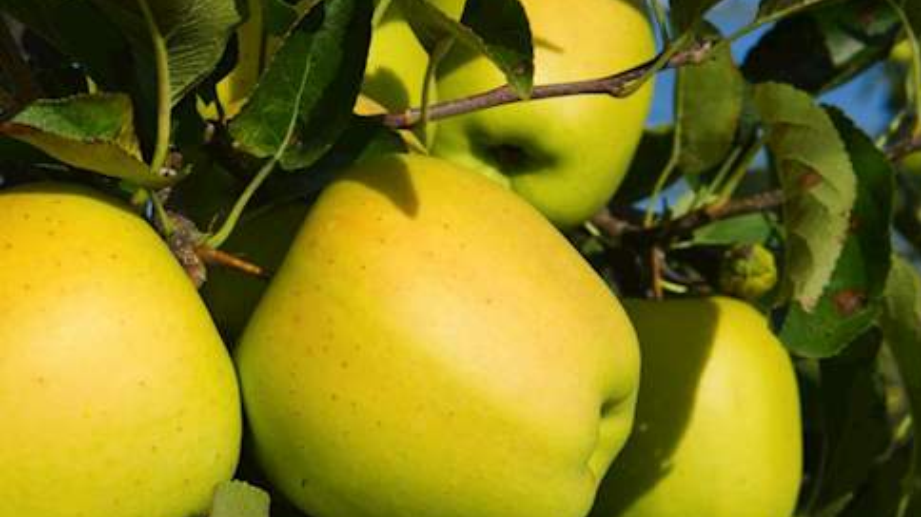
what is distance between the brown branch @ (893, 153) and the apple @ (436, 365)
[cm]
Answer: 22.8 centimeters
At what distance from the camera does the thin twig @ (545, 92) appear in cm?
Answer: 49.0 centimeters
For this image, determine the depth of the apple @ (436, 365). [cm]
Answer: 46.5 centimeters
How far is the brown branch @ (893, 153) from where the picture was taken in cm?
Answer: 66.0 centimeters
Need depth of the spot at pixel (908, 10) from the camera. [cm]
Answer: 67.7 centimeters
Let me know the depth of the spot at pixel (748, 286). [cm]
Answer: 64.5 centimeters
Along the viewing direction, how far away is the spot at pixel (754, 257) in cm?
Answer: 64.6 centimeters
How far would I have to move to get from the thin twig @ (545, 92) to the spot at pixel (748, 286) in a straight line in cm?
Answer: 16.8 centimeters
